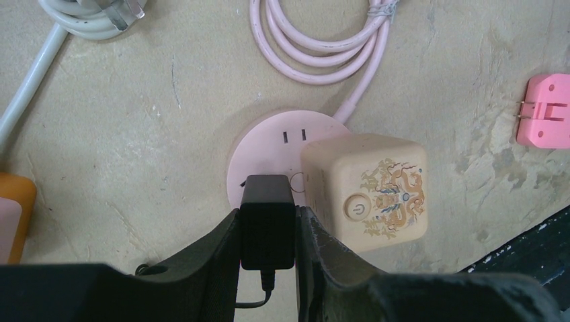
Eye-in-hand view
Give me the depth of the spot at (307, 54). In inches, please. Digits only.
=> 8.2
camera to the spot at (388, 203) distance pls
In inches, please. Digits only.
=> 5.9
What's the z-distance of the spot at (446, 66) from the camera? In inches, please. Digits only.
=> 9.4
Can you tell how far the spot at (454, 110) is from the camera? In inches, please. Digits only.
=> 9.8
